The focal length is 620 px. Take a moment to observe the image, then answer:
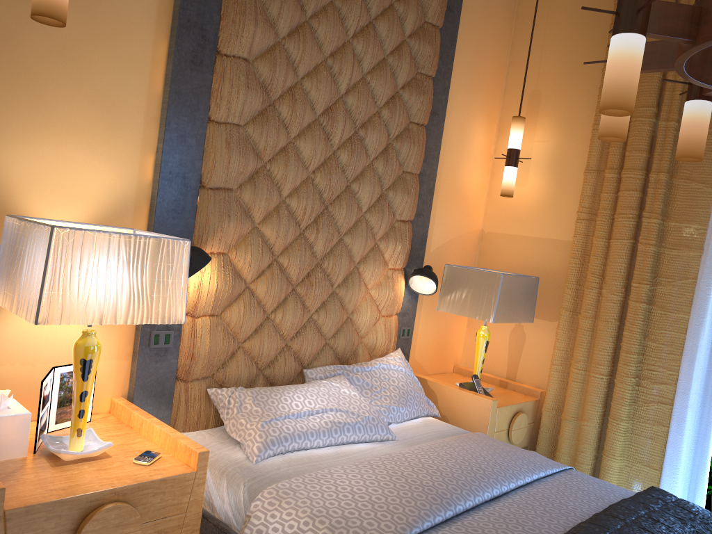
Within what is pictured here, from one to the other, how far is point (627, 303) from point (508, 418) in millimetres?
984

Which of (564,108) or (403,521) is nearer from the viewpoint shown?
(403,521)

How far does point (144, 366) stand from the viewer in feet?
8.75

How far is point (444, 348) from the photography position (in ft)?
14.4

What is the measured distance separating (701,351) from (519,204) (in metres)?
1.52

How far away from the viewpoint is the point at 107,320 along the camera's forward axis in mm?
1962

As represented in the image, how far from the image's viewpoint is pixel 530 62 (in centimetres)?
430

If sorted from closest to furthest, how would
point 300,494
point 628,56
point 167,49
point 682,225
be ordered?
point 628,56
point 300,494
point 167,49
point 682,225

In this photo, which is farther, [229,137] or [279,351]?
[279,351]

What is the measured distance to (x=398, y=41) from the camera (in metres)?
3.45

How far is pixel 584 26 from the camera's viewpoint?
4.05 meters

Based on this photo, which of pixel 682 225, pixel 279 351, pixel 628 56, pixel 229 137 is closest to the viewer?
pixel 628 56

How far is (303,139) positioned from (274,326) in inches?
37.4

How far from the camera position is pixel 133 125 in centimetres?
253

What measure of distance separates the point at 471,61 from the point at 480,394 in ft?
7.17

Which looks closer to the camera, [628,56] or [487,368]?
[628,56]

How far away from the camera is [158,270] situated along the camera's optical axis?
2067 millimetres

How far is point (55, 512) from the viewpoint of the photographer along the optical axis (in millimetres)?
1823

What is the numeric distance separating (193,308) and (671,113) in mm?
2806

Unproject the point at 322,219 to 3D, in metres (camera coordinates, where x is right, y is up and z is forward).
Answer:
(-0.17, 0.32, 3.25)

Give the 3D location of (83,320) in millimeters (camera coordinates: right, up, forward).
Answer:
(-843, -124, 1904)

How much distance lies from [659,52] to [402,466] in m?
1.77

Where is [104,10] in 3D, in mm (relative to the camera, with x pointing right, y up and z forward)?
(-969, 1041, 2377)
